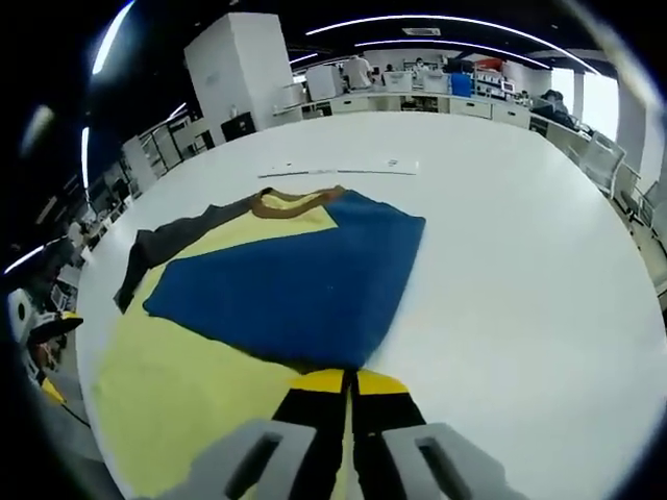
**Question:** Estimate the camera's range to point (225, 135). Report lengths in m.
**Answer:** about 2.05 meters

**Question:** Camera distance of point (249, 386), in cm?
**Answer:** about 12 centimeters

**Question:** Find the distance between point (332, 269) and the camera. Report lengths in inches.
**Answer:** about 6 inches

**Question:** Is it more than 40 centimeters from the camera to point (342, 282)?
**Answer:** no

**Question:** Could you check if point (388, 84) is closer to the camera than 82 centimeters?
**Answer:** no

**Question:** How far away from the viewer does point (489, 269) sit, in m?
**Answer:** about 0.15 meters

